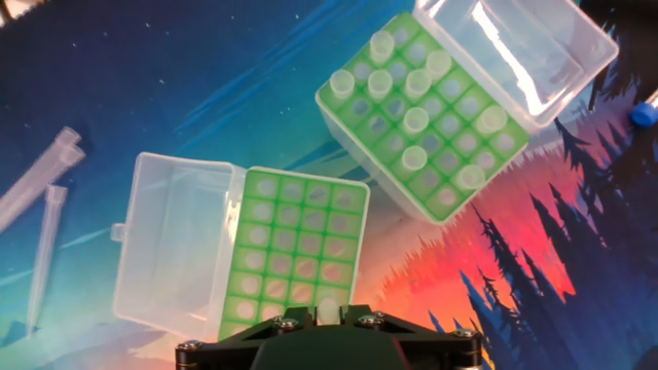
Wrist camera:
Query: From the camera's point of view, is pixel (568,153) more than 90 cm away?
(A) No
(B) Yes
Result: A
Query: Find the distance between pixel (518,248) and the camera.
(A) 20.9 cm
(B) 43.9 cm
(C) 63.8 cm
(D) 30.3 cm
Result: B
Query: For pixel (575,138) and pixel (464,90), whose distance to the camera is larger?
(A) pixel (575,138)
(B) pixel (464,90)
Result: A
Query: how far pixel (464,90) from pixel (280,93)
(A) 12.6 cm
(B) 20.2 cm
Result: B
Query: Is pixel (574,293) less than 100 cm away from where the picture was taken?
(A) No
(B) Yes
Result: B
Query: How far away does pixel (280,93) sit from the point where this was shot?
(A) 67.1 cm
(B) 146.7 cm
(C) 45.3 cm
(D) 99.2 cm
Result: C
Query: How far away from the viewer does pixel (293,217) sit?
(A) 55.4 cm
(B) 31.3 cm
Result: B
